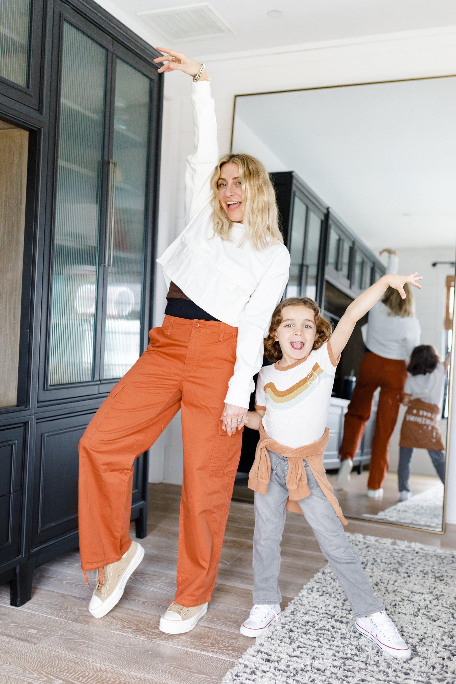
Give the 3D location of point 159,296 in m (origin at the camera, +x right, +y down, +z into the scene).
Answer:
(-0.41, -0.27, 3.44)

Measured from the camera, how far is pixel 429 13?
271cm

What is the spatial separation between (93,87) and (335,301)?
1613 millimetres

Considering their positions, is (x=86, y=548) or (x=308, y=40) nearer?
(x=86, y=548)

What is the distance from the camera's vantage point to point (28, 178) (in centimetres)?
190

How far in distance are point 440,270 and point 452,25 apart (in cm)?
119

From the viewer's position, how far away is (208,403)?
1.72 meters

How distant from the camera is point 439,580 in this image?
2.16m

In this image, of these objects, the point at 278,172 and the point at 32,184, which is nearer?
the point at 32,184

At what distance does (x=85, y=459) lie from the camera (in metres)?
1.70

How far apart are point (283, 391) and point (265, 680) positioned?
30.8 inches

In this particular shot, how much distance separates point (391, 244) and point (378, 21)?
3.54 ft

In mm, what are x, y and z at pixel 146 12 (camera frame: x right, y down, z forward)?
(-410, -1653, 2881)

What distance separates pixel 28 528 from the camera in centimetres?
189

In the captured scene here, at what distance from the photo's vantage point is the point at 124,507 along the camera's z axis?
1768 millimetres

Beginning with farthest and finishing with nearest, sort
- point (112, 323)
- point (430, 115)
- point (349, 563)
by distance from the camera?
point (430, 115), point (112, 323), point (349, 563)

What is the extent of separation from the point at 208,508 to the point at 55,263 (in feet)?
3.25

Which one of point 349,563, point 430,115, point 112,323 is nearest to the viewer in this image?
point 349,563

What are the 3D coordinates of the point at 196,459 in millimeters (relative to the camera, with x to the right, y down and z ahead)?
(-93, 353, 1723)

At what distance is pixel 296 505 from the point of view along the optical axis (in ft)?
5.88

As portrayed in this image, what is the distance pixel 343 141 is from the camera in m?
3.03

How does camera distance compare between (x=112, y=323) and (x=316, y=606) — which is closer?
(x=316, y=606)

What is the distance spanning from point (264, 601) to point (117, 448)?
66 cm
